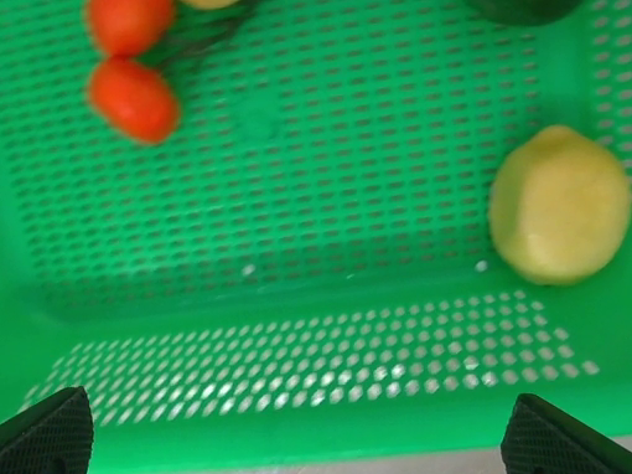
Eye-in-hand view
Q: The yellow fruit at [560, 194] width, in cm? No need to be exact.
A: 6
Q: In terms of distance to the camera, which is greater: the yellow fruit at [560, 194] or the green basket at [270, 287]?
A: green basket
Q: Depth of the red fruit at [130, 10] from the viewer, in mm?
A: 207
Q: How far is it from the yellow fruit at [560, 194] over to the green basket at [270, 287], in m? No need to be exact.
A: 0.14
